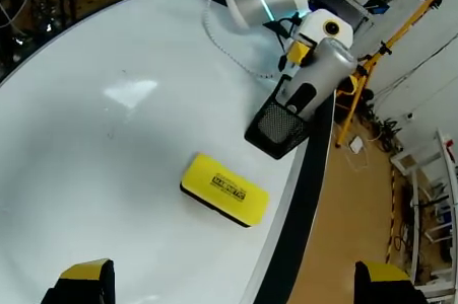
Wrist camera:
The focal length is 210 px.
With respect to the picture, does the eraser head down or up to reach the holder at (285,123)?
(A) up (B) down
-> (A)
Does the eraser stay within the width that fits between gripper fingers opened to 10cm?
(A) No (B) Yes
-> (B)
